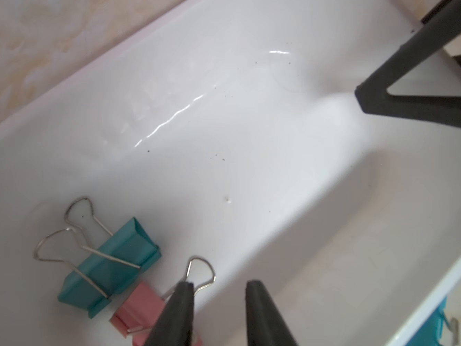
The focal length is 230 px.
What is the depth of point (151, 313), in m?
0.136
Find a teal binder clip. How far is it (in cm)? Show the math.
Location: (127, 255)
Opposite edges: (66, 227), (125, 289)
Size in the image = √((125 - 66)² + (289 - 227)²) = 86 px
Real size ≈ 5.2 cm
Depth = focal length × real size / size in the image = 230 × 5.2 / 86 = 13.9 cm
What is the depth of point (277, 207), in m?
0.158
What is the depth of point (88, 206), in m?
0.149
